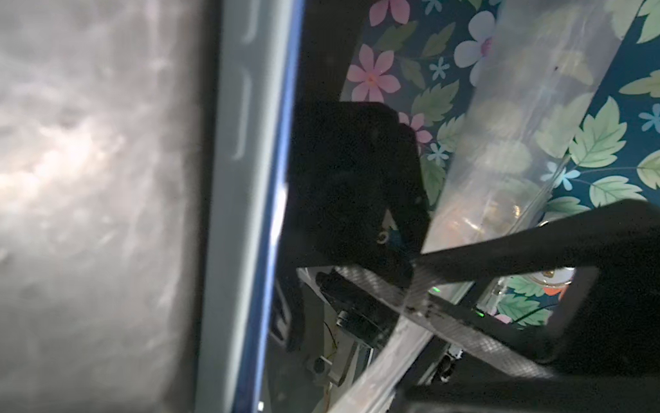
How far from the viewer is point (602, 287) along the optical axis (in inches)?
5.43

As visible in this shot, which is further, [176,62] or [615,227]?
[615,227]

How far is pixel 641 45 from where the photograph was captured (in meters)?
0.551

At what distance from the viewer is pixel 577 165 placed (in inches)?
24.56

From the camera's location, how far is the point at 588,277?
5.51 inches

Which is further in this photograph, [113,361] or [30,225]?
[113,361]

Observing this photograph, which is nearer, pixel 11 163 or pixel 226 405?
pixel 11 163

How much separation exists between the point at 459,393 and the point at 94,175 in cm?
7.7

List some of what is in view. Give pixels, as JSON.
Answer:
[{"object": "case", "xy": [240, 112]}]

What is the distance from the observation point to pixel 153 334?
7.0 centimetres

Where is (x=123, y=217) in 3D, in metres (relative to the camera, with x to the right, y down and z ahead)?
(-0.029, 0.001, 0.055)

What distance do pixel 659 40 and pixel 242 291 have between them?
1.994ft

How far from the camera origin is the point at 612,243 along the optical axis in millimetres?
133

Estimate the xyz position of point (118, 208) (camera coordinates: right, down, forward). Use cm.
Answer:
(-2.9, 0.0, 5.3)

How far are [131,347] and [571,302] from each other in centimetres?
12.6

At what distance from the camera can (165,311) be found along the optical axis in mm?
70

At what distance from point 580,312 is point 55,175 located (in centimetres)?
14.2

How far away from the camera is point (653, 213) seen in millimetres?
136
